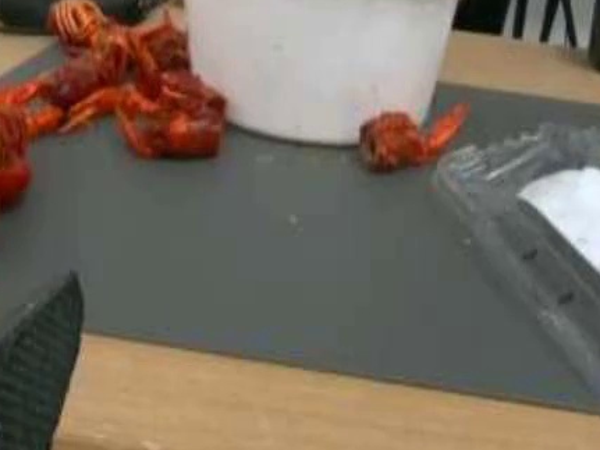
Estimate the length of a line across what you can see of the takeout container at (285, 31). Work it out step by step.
Actual size ≈ 18.0 cm
Endpoints: (186, 19), (443, 51)
Size in the image = √((443 − 186)² + (51 − 19)²) = 259 px
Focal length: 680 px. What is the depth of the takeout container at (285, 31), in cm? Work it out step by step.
Distance from the camera = focal length × actual size / size in the image = 680 × 18.0 / 259 = 47.3 cm
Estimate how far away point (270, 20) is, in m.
0.43
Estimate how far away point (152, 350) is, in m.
0.28
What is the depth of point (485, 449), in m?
0.25
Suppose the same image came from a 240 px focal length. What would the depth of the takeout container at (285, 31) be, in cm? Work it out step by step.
Distance from the camera = focal length × actual size / size in the image = 240 × 18.0 / 259 = 16.7 cm
